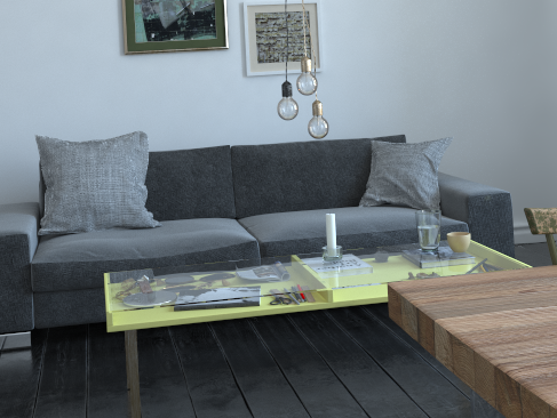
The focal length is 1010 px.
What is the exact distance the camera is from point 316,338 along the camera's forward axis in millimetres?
4219

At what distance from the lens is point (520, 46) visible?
5773 mm

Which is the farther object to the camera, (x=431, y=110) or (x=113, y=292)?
(x=113, y=292)

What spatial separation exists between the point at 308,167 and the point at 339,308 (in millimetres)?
853

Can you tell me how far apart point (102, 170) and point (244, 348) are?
1195mm

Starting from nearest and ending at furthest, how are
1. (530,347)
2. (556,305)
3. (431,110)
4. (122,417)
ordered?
(530,347) < (556,305) < (122,417) < (431,110)

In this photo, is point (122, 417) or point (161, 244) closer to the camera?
point (122, 417)

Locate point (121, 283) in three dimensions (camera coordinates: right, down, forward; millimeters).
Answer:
(-1685, 786, 11222)

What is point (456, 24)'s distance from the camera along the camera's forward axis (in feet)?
18.7

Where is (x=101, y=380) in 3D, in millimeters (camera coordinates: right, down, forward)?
(-643, 617, 3847)

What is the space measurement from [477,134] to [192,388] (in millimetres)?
2765

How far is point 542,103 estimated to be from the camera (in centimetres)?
584

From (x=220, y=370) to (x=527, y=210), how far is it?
2.15m

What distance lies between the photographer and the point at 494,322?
1573mm

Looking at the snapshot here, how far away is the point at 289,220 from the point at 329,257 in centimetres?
106

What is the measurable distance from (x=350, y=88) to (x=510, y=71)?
3.19 feet

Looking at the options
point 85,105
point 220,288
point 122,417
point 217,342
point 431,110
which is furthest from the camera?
point 220,288

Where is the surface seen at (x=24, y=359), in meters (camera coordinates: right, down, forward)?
(-1.01, 0.59, 4.20)

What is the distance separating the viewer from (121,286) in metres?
11.2

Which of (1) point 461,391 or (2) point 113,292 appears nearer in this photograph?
(1) point 461,391

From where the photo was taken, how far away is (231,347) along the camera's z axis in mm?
4163

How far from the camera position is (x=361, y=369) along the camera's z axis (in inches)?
149

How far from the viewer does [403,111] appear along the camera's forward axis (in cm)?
570
